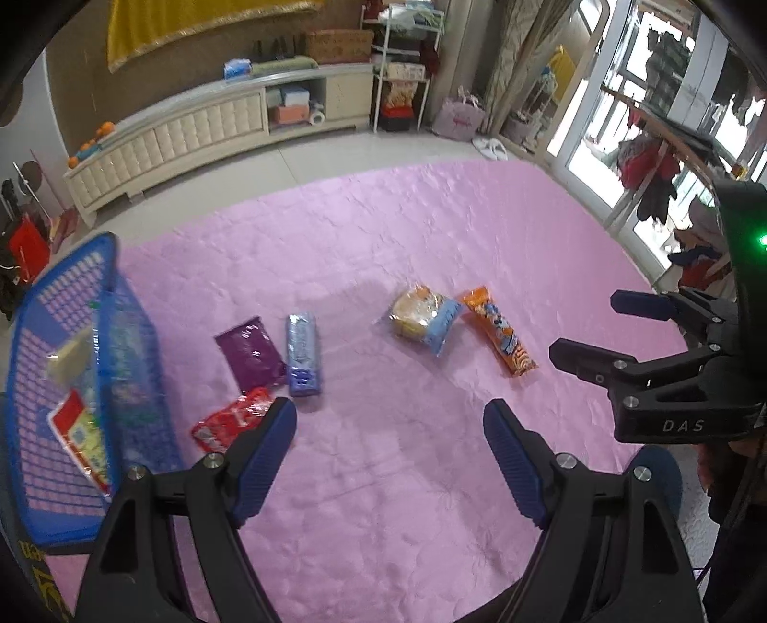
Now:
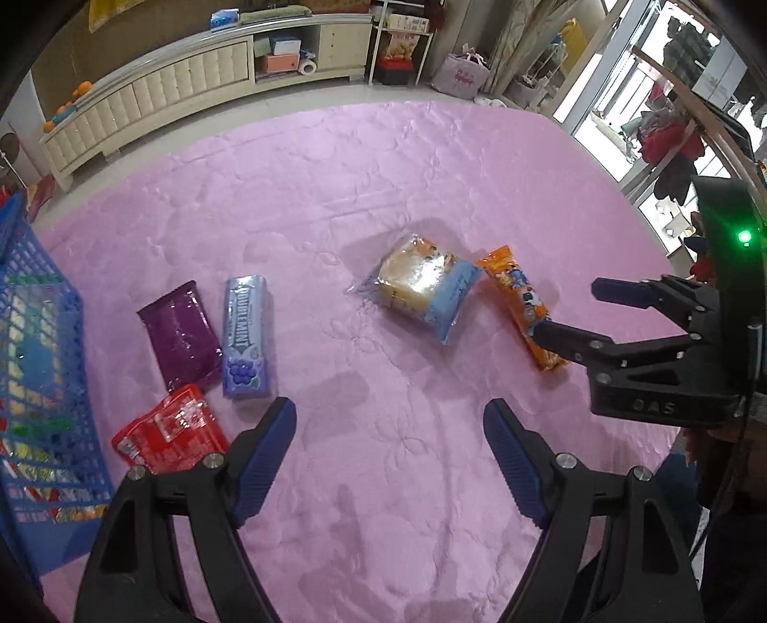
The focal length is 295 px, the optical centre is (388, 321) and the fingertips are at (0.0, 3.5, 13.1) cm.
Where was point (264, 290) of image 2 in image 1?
[314, 323]
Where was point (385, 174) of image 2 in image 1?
[393, 235]
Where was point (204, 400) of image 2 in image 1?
[273, 397]
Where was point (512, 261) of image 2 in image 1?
[487, 297]
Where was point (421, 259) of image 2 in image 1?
[420, 300]
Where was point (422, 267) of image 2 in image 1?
[421, 305]
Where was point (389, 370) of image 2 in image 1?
[400, 376]
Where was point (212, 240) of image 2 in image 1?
[268, 287]
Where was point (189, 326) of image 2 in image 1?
[258, 347]
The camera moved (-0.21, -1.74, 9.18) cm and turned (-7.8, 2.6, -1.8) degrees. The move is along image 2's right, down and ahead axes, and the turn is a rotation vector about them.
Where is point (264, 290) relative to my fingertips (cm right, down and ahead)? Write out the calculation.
Same point in image 1: (314, 323)
Lens distortion: too large to triangulate
Depth by eye ≈ 18.2 cm
Right of the camera ≈ -8.2 cm
Down from the camera ≈ -2.0 cm
From the fingertips = (right, down, depth) - fingertips = (-8.2, -2.0, 18.2) - (0.0, 3.5, 13.1) = (-8.2, -5.5, 5.1) cm
Between the fingers? no
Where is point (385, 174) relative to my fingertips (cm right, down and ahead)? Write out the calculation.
Same point in image 1: (393, 235)
Lens distortion: too large to triangulate
Depth by eye ≈ 26.1 cm
Right of the camera ≈ -0.3 cm
Down from the camera ≈ -14.3 cm
From the fingertips = (right, down, depth) - fingertips = (-0.3, -14.3, 26.1) - (0.0, 3.5, 13.1) = (-0.3, -17.8, 13.0) cm
Between the fingers? no
